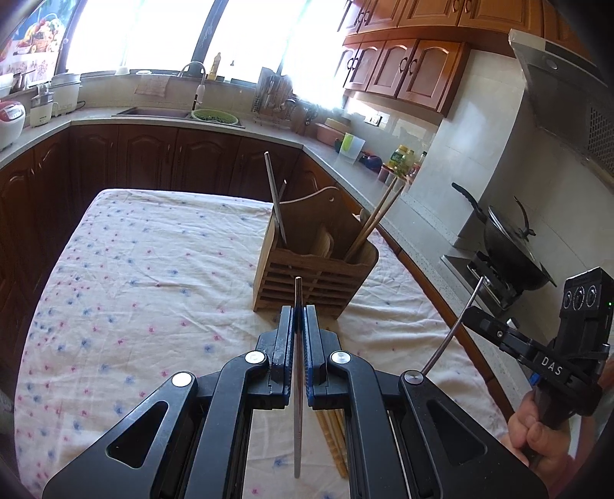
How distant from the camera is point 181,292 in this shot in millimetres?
320

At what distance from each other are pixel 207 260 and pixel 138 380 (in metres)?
0.236

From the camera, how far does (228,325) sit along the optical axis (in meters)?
0.308

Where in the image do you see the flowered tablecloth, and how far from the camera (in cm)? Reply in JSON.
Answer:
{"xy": [153, 288], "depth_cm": 30.4}

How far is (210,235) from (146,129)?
0.996m

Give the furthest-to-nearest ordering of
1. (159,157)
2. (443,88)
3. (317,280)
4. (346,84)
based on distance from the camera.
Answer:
(346,84)
(159,157)
(443,88)
(317,280)

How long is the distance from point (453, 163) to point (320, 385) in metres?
1.056

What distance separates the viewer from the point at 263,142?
121.9 centimetres

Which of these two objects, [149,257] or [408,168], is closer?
[149,257]

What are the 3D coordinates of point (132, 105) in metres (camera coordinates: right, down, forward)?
(-1.185, -1.064, 1.166)

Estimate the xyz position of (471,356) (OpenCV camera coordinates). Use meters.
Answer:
(0.397, 0.236, 0.388)

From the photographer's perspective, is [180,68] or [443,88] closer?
[443,88]

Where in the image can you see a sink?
(153,112)

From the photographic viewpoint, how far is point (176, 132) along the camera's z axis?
3.346 ft

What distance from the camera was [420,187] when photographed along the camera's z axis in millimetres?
958

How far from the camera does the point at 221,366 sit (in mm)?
257

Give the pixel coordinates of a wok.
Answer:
[510,245]

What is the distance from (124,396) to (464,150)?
118.4 centimetres

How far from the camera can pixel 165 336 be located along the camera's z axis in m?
0.256

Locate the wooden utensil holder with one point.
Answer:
(307,276)

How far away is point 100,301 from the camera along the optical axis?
0.245 metres
